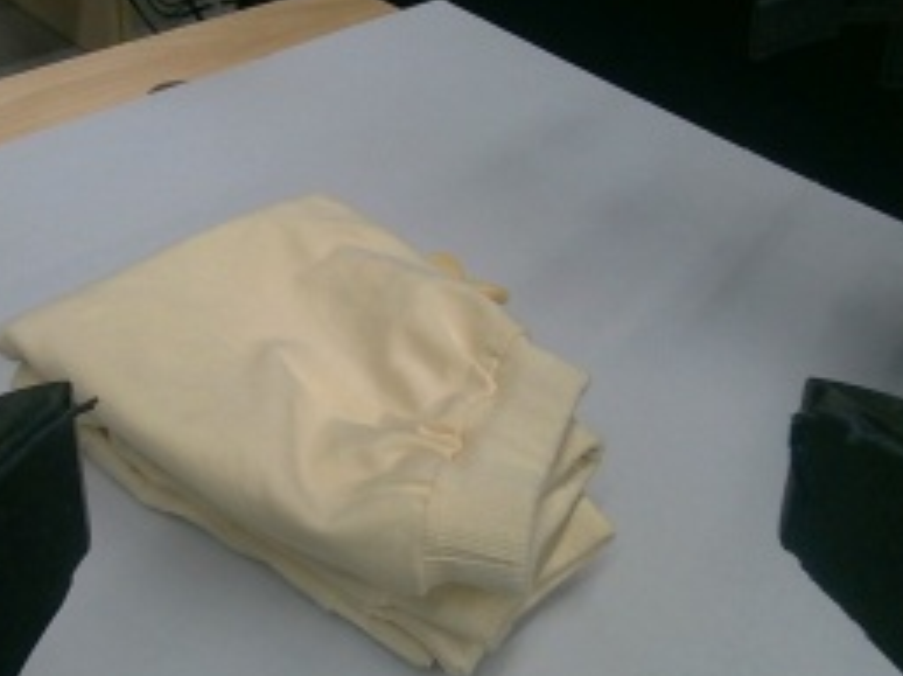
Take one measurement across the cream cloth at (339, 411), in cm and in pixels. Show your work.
True size ~ 19.6 cm
Endpoints: (118, 276), (584, 561)
Size in the image = sqrt((584 - 118)**2 + (561 - 276)**2) = 546 px
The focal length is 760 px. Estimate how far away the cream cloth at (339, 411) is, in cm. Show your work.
Depth = focal length * true size / size in the image = 760 * 19.6 / 546 = 27.3 cm
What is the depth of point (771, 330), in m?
0.386
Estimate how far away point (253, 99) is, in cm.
46.8
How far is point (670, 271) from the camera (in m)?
0.409
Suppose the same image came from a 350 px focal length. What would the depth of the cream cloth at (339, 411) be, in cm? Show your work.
Depth = focal length * true size / size in the image = 350 * 19.6 / 546 = 12.6 cm
